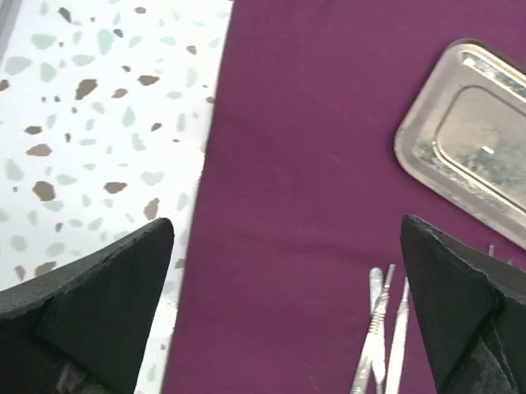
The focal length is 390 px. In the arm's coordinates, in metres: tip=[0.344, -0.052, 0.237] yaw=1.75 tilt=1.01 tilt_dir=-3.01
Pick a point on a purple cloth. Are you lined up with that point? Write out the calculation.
Purple cloth: at (349, 8)
Spot straight below the gripper: (275, 224)
Gap right in the image: about 0.072 m
Gap up in the image: about 0.224 m
Image right, in the arm's axes = (cos(yaw), sin(yaw)) = (cos(1.75), sin(1.75)) = (-0.178, 0.984)
Image up, in the arm's axes = (-sin(yaw), cos(yaw)) = (-0.984, -0.178)
Move = gap right * image right + gap up * image up = 0.072 * (-0.178, 0.984) + 0.224 * (-0.984, -0.178) = (-0.233, 0.031) m
Goal = tip + move = (0.344, -0.052) + (-0.233, 0.031) = (0.111, -0.021) m
Distance to move = sqrt((-0.233)^2 + 0.031^2) = 0.235 m
Lined up (within 0.02 m)? 0.235 >= 0.02, so no
